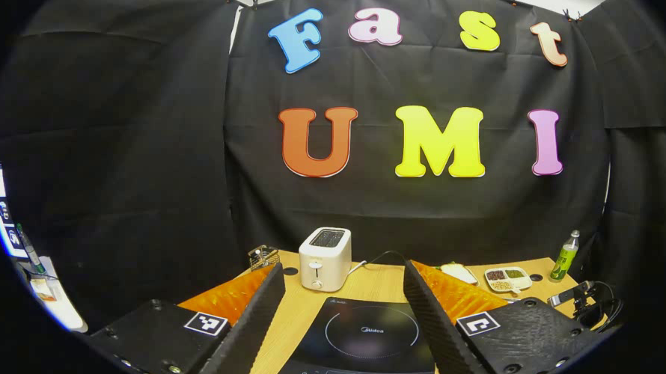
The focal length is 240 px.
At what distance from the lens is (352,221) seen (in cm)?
86.7

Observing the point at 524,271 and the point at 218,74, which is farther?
the point at 218,74

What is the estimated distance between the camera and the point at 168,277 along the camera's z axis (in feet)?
2.373

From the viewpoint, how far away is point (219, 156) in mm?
899

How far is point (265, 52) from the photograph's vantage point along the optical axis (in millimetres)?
849

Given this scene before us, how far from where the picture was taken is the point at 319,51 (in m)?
0.814

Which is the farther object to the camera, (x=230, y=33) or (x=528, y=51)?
(x=230, y=33)

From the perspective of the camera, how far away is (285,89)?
2.820 ft

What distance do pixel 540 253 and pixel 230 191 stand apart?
1.373 metres

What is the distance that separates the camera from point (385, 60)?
0.777 metres

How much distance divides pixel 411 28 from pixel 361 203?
32.80 inches

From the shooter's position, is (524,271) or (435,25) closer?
(524,271)

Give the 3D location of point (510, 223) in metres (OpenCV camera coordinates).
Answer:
(0.672, 0.180, 0.725)

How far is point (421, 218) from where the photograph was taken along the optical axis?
0.803 meters

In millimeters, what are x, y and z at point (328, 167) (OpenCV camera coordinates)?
(-18, -82, 875)

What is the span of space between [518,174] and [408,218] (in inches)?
18.36

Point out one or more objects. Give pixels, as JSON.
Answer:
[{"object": "cooktop", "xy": [356, 347]}]

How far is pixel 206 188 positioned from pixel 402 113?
2.697ft
